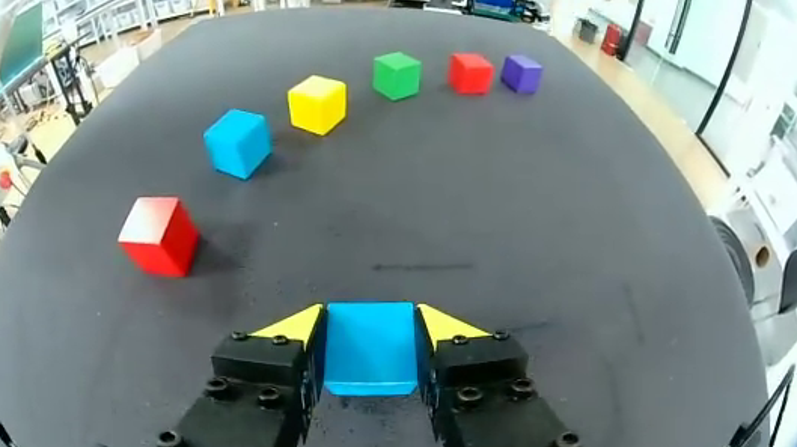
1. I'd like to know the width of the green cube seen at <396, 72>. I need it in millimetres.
39
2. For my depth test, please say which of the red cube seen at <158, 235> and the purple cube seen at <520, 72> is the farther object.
purple cube
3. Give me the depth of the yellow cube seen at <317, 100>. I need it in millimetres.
207
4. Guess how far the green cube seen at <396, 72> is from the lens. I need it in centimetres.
24.6
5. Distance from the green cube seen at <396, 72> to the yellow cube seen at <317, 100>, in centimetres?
7.7
